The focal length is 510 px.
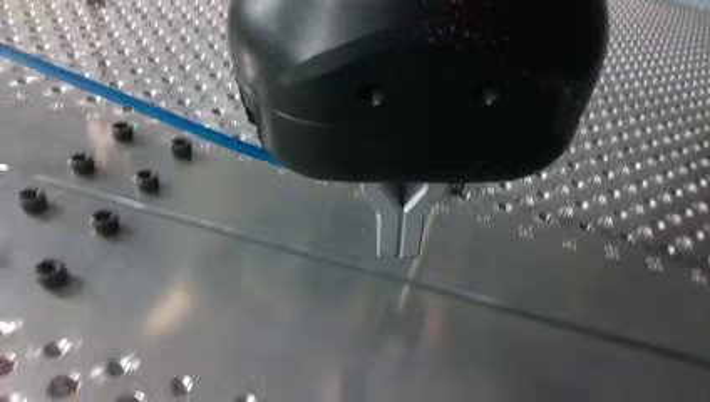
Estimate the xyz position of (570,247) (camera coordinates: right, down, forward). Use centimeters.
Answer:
(9.8, 1.6, 23.8)

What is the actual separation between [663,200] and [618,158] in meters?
0.043

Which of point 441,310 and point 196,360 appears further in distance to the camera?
point 441,310

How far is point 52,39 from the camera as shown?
316mm

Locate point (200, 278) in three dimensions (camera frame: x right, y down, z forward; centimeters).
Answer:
(-5.8, 2.4, 18.6)

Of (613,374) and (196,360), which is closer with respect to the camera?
(196,360)

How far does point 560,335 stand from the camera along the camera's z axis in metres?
0.193

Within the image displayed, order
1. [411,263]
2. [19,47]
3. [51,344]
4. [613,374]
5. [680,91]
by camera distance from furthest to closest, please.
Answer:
[680,91]
[19,47]
[411,263]
[613,374]
[51,344]

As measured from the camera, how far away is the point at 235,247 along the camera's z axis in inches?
7.91

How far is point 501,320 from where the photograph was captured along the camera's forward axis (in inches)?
7.64

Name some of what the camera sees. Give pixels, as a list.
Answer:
- blue cable (126, 99)

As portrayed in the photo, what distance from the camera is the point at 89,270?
0.180 metres

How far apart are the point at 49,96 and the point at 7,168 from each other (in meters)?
0.065

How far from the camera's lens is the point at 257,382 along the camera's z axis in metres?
0.157

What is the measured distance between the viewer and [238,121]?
0.276 meters

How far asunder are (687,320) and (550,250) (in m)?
0.060

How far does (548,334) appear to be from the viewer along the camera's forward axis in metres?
0.193

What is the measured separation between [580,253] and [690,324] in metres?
0.050
